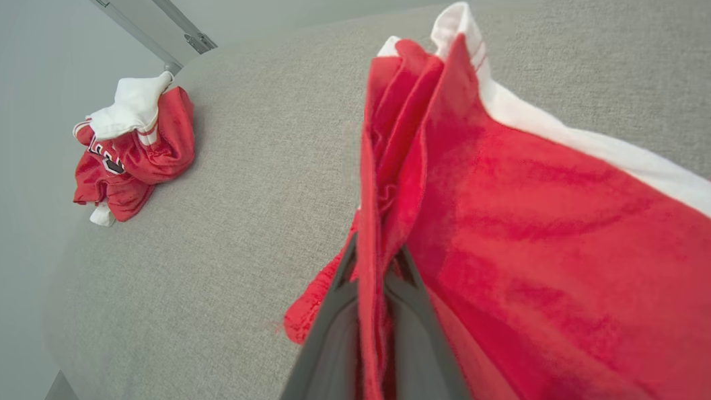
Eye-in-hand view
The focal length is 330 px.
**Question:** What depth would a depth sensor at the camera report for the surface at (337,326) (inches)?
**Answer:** 2.7

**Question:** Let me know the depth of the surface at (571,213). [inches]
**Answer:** 5.6

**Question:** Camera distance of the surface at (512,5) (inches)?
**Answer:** 10.1

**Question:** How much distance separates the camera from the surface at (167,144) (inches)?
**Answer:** 13.5

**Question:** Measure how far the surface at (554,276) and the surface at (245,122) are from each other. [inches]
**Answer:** 11.9

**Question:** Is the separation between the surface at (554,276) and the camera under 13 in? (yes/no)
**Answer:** Yes

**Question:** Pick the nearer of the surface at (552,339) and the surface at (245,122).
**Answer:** surface at (552,339)

